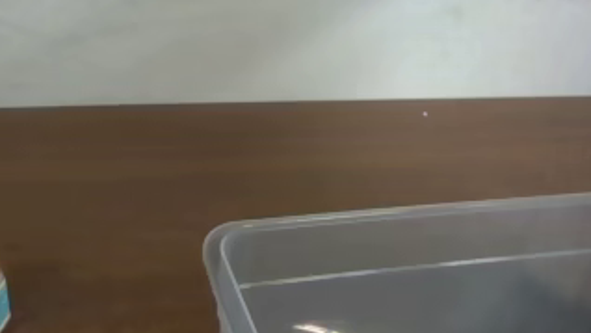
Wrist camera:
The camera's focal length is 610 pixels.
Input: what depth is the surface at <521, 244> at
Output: 0.327 metres.
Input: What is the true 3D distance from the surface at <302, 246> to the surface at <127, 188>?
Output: 0.230 metres.
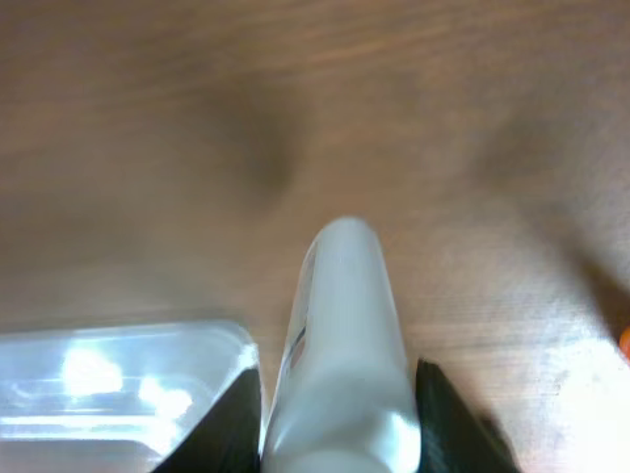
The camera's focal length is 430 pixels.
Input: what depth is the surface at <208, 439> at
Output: 0.064 metres.
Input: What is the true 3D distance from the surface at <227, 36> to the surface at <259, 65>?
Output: 0.021 metres.
